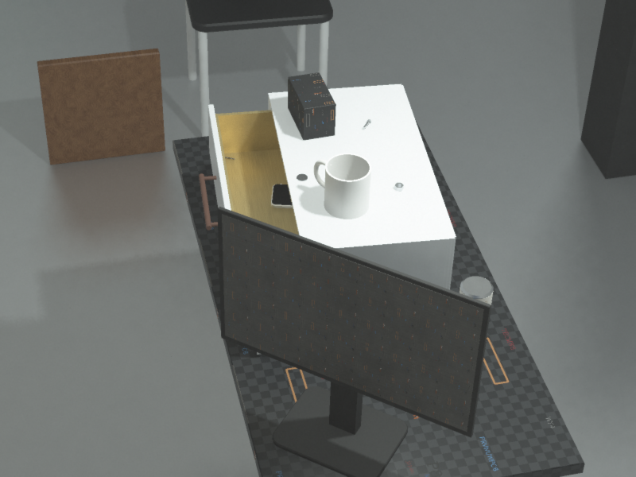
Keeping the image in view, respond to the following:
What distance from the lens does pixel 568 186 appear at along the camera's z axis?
14.498ft

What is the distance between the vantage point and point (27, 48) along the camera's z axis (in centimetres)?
494.7

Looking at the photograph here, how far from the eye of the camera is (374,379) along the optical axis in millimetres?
2488

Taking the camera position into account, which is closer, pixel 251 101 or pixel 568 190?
pixel 568 190

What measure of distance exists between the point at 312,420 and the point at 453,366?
0.389 meters

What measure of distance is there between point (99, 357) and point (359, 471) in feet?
4.648

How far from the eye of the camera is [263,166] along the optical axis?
3014mm

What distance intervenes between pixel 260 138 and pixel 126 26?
2.184 m

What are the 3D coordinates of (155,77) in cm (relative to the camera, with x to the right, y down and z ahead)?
(-50.2, -49.8, 431.5)

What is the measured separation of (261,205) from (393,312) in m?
0.632

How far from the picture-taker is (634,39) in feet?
13.477

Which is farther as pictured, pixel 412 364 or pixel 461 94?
pixel 461 94

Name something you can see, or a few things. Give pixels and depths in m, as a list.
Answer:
- mug (346, 185): 2.620 m
- box (312, 106): 2.818 m

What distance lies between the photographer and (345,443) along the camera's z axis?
2.607 meters

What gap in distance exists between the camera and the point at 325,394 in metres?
2.699

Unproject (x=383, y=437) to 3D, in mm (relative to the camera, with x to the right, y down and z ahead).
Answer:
(123, 374, 2620)

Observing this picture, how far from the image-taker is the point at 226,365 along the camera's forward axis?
12.428 ft

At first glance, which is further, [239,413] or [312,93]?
[239,413]
